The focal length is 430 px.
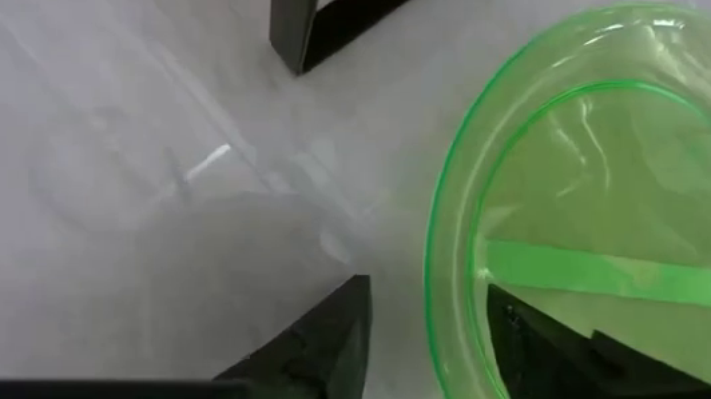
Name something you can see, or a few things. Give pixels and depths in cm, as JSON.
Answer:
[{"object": "green plate", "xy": [606, 215], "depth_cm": 11.7}]

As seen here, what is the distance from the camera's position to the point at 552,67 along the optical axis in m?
0.114

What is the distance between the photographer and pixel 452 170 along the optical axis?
0.341 feet

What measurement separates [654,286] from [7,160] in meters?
0.158

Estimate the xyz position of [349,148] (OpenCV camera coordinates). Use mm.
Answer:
(-1, -11, 94)

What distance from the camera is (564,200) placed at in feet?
0.374

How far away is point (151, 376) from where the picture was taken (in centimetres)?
8.8

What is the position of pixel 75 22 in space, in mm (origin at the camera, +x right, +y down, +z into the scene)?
(-56, -36, 91)

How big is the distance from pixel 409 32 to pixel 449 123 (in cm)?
2.3

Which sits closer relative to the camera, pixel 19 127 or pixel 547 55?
pixel 19 127

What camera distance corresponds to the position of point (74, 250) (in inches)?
3.41

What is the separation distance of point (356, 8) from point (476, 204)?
5.4 cm

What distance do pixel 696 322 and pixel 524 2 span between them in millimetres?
106

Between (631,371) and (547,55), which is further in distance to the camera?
(547,55)

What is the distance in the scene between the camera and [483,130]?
0.107 m

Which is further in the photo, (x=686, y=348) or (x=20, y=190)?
(x=686, y=348)

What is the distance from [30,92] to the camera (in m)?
0.088

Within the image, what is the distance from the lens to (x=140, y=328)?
0.289ft
